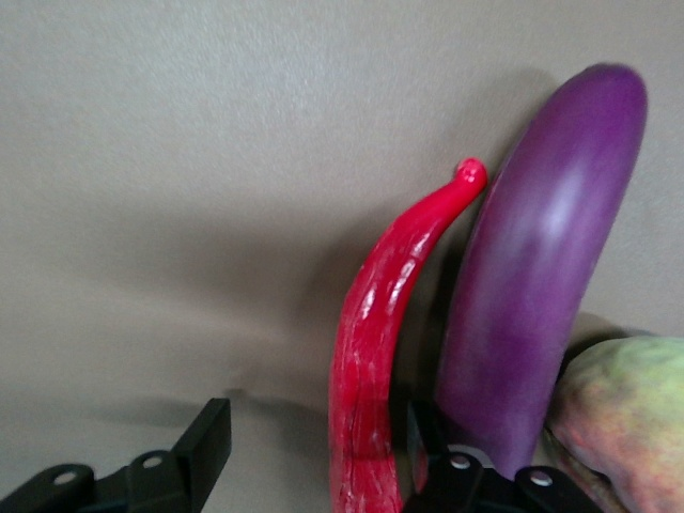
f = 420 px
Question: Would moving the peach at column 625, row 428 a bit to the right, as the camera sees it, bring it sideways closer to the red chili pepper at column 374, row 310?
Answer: no

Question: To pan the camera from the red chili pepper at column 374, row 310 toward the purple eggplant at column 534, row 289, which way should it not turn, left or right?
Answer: left

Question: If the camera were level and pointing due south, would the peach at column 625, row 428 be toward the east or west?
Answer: west

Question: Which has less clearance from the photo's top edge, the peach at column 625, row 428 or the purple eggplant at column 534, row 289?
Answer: the purple eggplant

